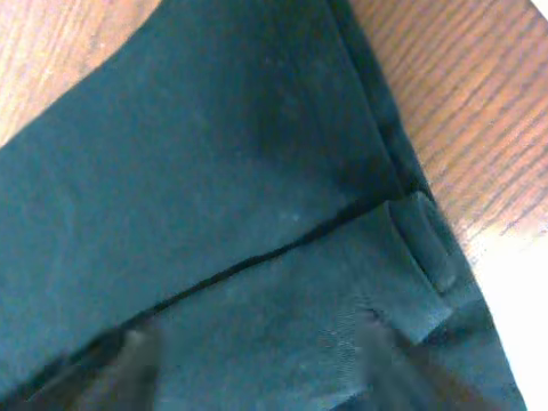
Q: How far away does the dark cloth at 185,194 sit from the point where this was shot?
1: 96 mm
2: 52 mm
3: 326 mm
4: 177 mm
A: 4: 177 mm
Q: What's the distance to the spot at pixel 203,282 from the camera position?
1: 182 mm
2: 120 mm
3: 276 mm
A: 1: 182 mm
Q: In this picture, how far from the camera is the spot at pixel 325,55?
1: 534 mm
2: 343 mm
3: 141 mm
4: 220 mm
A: 3: 141 mm
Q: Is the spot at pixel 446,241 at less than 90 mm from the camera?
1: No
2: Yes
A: 1: No
